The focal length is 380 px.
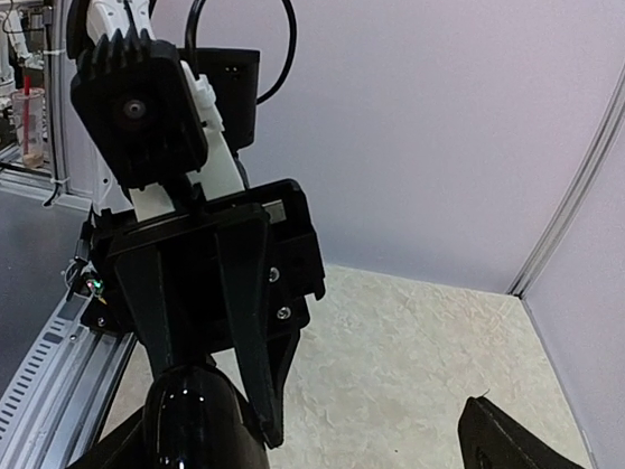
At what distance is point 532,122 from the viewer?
1.918 ft

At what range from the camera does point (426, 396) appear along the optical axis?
19.55 inches

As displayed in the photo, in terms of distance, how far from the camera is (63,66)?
53.7 cm

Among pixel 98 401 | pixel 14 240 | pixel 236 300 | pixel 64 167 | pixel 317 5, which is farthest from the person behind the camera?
pixel 64 167

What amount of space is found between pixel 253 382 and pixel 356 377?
1.433ft

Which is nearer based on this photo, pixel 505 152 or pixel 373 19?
pixel 373 19

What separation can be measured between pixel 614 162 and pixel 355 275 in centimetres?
54.4

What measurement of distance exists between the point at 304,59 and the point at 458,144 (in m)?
0.30

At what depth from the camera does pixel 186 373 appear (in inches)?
3.36

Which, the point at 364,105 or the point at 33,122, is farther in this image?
the point at 33,122

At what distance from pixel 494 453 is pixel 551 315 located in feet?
2.44

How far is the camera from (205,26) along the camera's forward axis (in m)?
0.52

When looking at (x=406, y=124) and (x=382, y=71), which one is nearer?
(x=382, y=71)

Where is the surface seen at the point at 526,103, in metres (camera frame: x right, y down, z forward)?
(0.373, -0.227, 0.566)

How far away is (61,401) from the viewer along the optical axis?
1.170ft

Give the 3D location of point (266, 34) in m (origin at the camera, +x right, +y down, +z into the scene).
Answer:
(-0.071, -0.307, 0.529)

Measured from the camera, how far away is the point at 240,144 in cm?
21.6

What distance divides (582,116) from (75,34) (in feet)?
2.64

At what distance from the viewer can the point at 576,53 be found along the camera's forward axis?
0.50 meters

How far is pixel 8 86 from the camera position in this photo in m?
0.90

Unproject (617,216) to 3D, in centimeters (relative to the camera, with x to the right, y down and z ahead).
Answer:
(54.1, -3.0, 52.8)

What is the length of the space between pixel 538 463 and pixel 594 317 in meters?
0.68

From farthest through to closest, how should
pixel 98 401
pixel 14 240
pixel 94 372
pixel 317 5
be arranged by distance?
pixel 14 240
pixel 317 5
pixel 94 372
pixel 98 401
